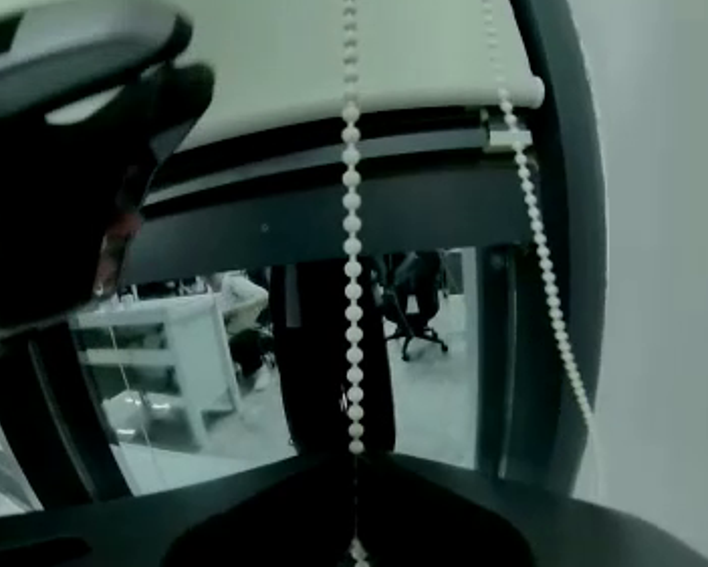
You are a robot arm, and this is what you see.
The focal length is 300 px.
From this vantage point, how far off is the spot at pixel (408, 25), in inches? I'd say 7.6in.
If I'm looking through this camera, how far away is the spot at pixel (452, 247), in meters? It's roughly 0.236m from the lens.
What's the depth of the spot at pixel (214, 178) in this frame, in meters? It's roughly 0.241m from the lens.
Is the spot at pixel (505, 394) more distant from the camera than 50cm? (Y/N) N
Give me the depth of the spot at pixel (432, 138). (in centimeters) Estimated at 21.2cm.
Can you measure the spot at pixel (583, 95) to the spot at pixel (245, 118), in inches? About 9.8in.
